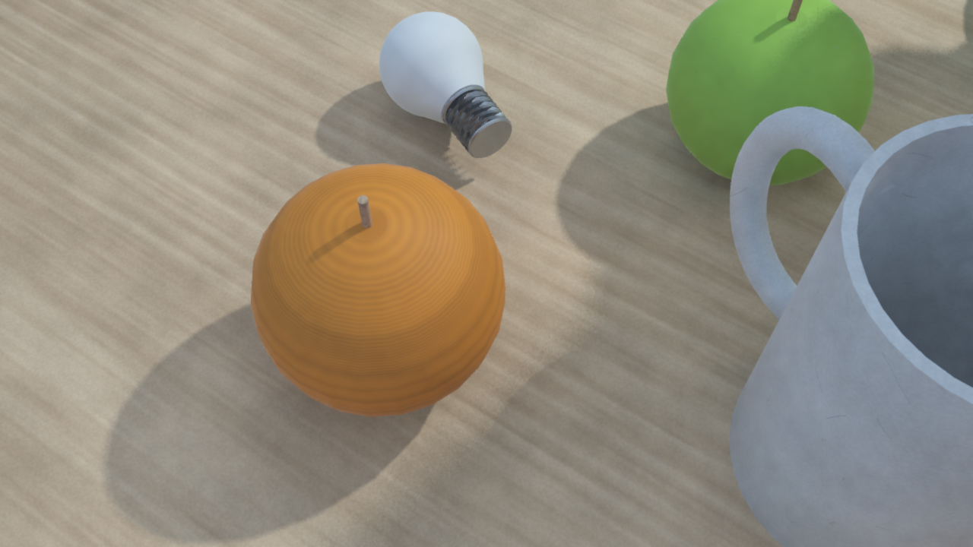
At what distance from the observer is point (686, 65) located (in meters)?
0.294

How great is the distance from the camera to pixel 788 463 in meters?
0.233

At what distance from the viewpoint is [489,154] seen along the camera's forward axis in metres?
0.317

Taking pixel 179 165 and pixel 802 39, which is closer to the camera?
pixel 802 39

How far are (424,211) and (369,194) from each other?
0.015 m

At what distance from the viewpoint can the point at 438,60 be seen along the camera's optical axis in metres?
0.310

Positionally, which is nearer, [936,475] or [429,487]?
[936,475]

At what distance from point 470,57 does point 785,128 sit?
0.120 m

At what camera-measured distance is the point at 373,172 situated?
25.3 cm

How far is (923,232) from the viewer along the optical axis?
236 millimetres

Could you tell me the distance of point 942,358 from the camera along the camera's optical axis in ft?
0.893

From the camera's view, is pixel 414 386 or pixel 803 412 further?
pixel 414 386

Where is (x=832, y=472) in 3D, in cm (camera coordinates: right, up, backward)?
(7.7, -4.4, -21.7)

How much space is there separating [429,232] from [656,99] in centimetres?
13.6

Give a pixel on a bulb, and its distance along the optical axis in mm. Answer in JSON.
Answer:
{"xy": [443, 80], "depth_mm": 310}

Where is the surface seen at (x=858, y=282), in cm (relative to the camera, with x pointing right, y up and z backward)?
(6.9, -0.2, -18.2)

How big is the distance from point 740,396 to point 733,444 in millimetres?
16

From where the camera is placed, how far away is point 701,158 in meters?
0.305
